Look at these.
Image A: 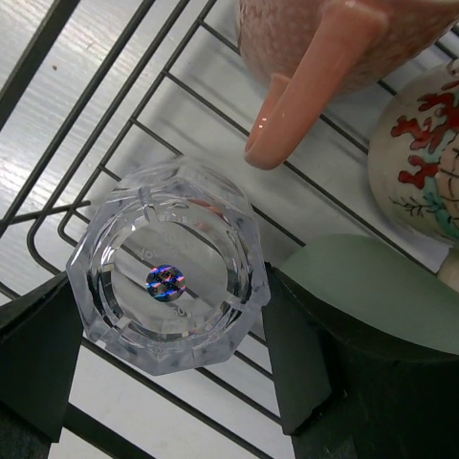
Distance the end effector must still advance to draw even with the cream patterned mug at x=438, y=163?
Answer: Moving straight along its axis, the tool tip reaches the level of the cream patterned mug at x=438, y=163 after 29 mm.
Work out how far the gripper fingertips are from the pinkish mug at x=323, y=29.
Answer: The pinkish mug at x=323, y=29 sits 97 mm from the gripper's fingertips.
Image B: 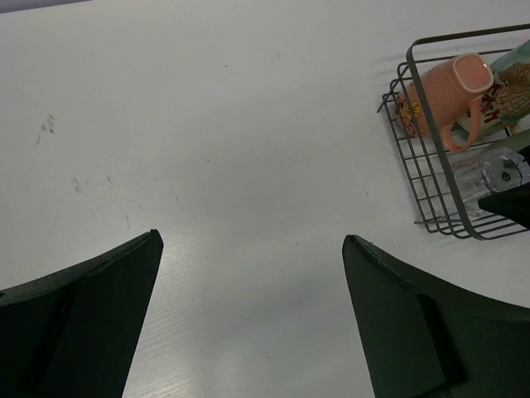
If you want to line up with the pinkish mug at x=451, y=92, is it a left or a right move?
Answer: To grasp the pinkish mug at x=451, y=92, the jaws have to slide right.
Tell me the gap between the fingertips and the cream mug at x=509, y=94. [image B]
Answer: The gap from the gripper tips to the cream mug at x=509, y=94 is around 430 mm.
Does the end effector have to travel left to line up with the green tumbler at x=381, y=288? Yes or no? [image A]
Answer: no
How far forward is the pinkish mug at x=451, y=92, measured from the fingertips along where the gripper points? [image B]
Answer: Along the tool axis, the pinkish mug at x=451, y=92 sits beyond the tool tip by 262 mm.
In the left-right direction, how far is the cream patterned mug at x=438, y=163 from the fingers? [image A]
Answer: To line the gripper up with the cream patterned mug at x=438, y=163, it needs to move 100 mm right.
